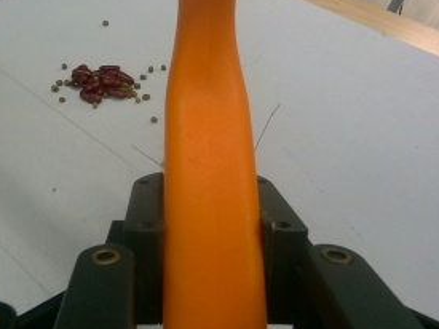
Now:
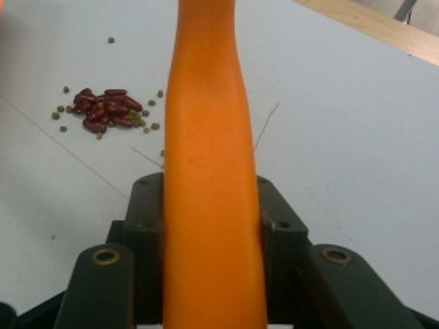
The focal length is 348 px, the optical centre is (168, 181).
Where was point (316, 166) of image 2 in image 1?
[294, 131]
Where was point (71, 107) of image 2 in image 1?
[68, 81]
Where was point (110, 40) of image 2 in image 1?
[105, 23]
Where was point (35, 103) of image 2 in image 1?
[36, 77]
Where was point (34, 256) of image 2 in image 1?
[37, 206]
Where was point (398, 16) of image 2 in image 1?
[390, 8]
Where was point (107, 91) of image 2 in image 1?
[102, 67]
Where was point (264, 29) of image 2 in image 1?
[248, 12]
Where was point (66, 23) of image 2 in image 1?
[63, 8]
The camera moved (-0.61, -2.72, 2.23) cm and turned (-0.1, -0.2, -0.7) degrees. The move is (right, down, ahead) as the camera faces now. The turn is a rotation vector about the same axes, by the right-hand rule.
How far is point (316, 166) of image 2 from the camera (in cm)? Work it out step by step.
In image 1: (294, 131)
Lens distortion: small
With the camera's turn undone = (294, 131) rotated by (0.1, 0.2, 0.7) degrees = (296, 132)
Disparity in y = 132 - 166 = -34 px
Pixels from centre = 132 - 181 = -49 px
Depth = (focal length · move down - pixels from centre · move ahead) / disparity = (348 · (-2.72) - (-49) · 2.23) / (-34) = (-946.56 - (-109.27)) / (-34) = -837.29 / (-34) = 24.6 cm
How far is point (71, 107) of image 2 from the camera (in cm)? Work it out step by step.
In image 1: (68, 81)
Lens distortion: small
With the camera's turn undone = (68, 81) rotated by (0.1, 0.2, 0.7) degrees = (70, 79)
Disparity in y = 79 - 107 = -28 px
Pixels from centre = 79 - 181 = -102 px
Depth = (focal length · move down - pixels from centre · move ahead) / disparity = (348 · (-2.72) - (-102) · 2.23) / (-28) = (-946.56 - (-227.46)) / (-28) = -719.1 / (-28) = 25.7 cm
